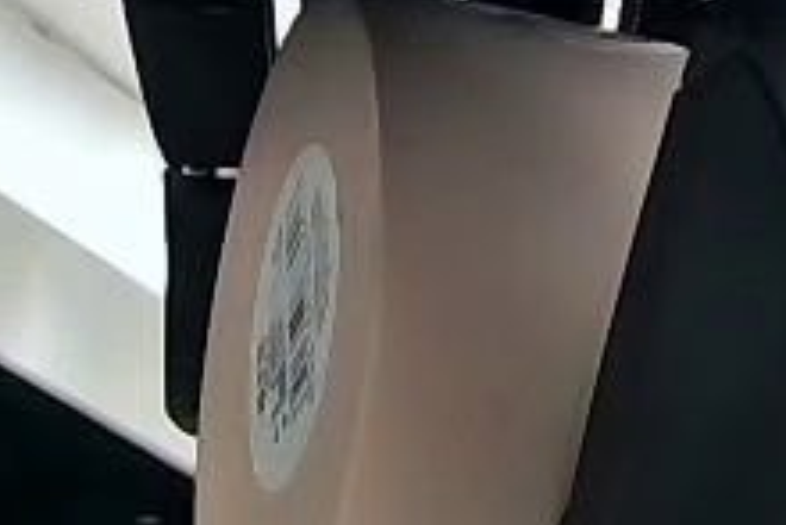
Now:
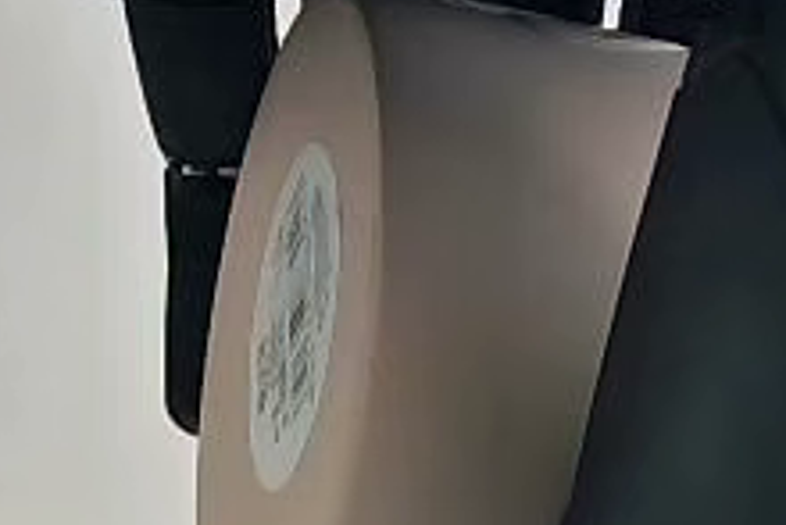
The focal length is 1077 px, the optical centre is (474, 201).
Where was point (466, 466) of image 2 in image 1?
moved
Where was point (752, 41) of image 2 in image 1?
on the gripper
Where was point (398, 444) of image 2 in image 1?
moved
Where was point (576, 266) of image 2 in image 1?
moved
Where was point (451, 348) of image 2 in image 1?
moved
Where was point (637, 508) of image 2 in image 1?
on the gripper
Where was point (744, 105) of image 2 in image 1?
on the gripper
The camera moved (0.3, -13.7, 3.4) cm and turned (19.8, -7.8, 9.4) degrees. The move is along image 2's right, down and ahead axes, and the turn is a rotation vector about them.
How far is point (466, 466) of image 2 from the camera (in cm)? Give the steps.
Match in image 1: it moved, so can't triangulate
Depth by eye ≈ 8.6 cm
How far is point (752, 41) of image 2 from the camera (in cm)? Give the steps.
Match in image 1: it moves with the camera, so can't triangulate
Depth by eye ≈ 6.4 cm
